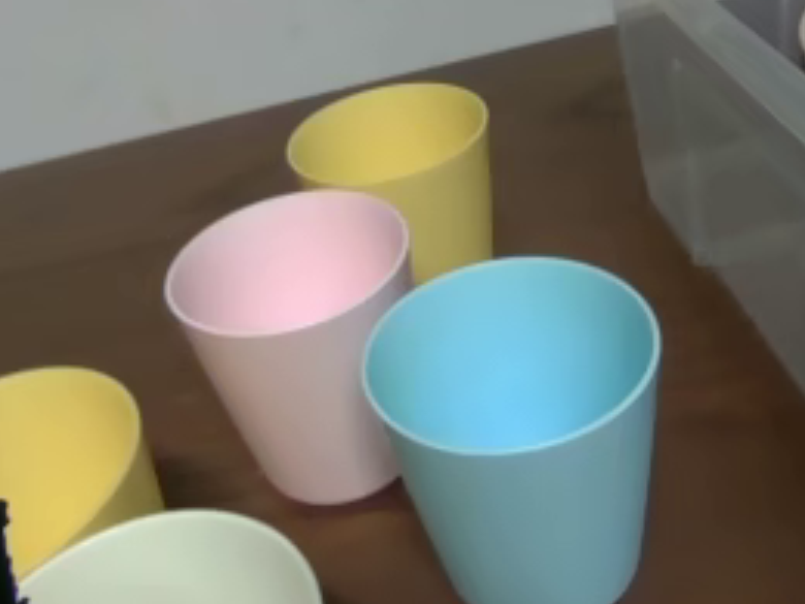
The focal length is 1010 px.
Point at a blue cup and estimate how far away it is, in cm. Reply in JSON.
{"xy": [509, 373], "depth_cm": 29.9}
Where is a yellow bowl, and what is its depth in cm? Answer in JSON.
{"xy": [35, 444], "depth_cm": 28.1}
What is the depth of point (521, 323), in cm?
29.0
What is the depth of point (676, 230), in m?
0.408
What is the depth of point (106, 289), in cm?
45.7
